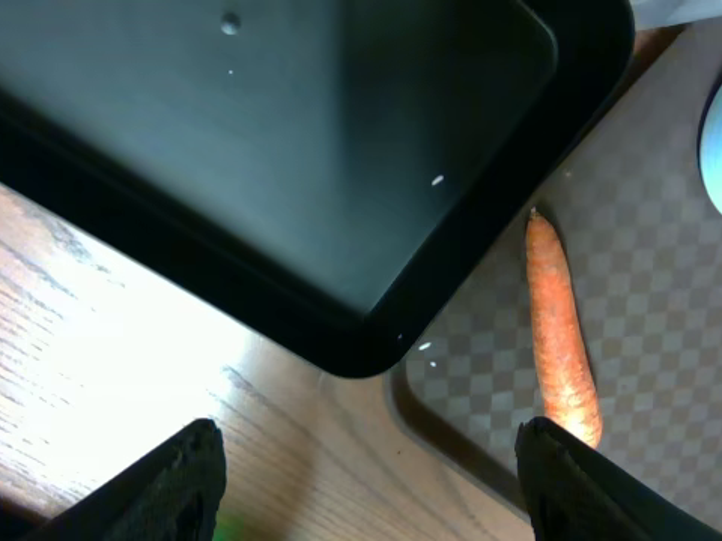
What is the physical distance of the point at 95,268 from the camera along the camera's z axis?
22.4 centimetres

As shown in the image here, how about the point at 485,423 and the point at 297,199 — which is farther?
the point at 485,423

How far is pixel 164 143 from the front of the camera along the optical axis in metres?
0.209

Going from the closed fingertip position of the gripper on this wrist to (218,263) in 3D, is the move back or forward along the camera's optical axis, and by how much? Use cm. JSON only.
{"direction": "forward", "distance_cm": 12.9}

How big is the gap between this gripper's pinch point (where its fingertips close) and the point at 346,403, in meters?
0.171

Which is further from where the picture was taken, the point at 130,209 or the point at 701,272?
the point at 701,272

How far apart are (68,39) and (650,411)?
349 mm

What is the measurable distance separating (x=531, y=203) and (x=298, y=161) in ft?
0.372

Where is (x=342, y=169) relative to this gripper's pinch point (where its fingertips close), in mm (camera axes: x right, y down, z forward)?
(-9, -80, 126)

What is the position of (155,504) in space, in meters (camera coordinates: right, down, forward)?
(-0.029, 0.033, 0.068)

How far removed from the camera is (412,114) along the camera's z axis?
0.217 m

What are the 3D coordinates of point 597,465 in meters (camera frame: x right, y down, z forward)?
(0.035, 0.029, 0.071)

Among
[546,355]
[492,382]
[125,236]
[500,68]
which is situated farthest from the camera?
[492,382]

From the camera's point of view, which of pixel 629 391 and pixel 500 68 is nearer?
pixel 500 68

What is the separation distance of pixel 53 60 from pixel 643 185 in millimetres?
271

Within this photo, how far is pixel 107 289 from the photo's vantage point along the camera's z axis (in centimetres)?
22.8

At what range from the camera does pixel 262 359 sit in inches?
9.76

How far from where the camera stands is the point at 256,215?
0.732 feet

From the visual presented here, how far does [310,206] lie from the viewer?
225 millimetres

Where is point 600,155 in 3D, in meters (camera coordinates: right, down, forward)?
(0.116, -0.056, 0.234)

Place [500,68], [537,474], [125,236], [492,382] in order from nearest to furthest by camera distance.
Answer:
[537,474], [125,236], [500,68], [492,382]

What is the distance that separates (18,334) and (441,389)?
0.209 meters

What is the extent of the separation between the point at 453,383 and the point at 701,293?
0.480 ft

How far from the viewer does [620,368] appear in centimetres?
27.3

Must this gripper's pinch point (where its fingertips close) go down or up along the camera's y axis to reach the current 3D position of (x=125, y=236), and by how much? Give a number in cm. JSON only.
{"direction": "up", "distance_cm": 4.7}

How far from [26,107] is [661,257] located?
0.306 meters

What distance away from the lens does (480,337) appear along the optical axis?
10.08 inches
